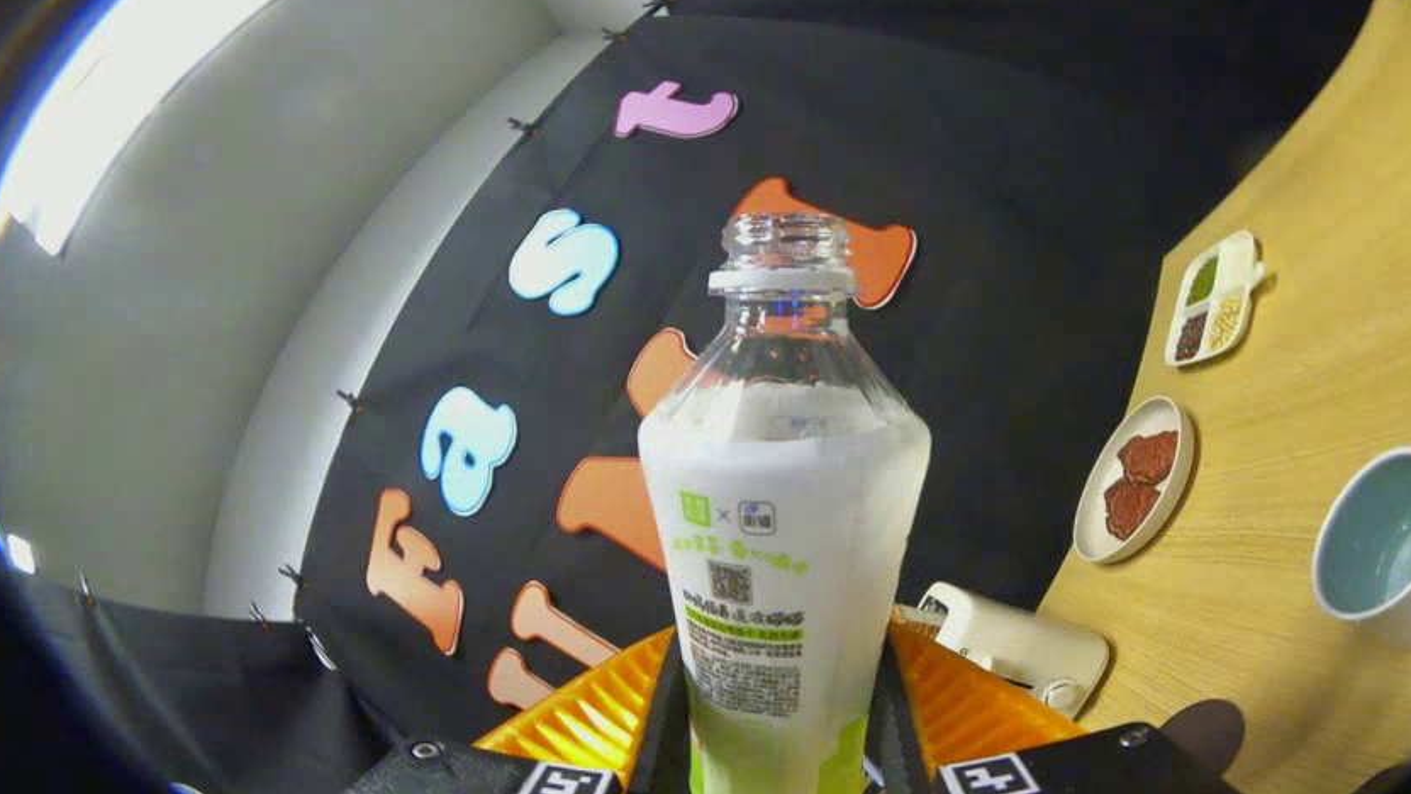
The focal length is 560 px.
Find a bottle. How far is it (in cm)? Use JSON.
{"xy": [784, 440], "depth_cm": 9.1}
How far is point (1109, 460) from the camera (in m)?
0.581
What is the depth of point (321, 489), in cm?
98.5
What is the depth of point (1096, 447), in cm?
65.3
